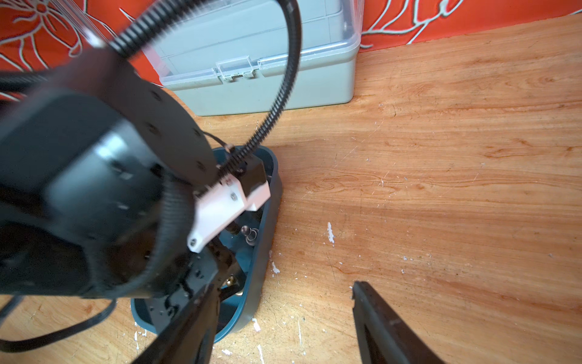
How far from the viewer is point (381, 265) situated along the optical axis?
24.6 cm

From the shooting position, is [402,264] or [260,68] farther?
[260,68]

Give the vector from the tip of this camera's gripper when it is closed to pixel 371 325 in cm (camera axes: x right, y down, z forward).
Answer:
(3.3, 0.3, -1.7)

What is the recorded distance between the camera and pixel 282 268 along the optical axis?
0.28 m

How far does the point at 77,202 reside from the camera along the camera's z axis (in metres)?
0.09

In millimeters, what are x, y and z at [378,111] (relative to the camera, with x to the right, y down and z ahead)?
(171, -111, 371)

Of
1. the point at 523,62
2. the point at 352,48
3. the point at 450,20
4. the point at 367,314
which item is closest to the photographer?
the point at 367,314

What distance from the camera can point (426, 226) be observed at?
25.3 cm

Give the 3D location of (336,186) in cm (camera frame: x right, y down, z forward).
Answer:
(8.2, 1.3, 31.9)

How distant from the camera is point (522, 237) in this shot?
0.720 feet

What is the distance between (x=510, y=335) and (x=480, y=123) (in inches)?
9.86

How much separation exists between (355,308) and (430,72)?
444 millimetres

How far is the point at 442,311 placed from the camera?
20.8 cm

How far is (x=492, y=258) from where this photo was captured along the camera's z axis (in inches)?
8.57

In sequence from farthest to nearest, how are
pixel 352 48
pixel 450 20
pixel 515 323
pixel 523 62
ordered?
pixel 450 20 → pixel 523 62 → pixel 352 48 → pixel 515 323

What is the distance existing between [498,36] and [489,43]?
2.3cm

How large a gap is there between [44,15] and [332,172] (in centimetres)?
91.7

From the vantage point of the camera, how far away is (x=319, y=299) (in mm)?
247

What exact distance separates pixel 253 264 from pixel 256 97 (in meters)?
0.32

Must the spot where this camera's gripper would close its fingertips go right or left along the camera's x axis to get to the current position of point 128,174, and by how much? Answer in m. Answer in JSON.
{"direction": "left", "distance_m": 0.073}

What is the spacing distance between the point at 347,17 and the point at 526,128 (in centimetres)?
28.6

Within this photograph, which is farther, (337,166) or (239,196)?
(337,166)

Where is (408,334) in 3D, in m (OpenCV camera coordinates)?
(0.039, 0.046, 0.064)

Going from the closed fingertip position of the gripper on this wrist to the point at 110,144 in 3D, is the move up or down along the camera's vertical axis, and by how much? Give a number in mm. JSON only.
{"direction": "up", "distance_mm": 64}

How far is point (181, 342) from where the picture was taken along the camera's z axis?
6.5cm

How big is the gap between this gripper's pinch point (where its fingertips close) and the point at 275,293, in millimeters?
193

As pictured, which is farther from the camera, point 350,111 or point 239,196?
point 350,111
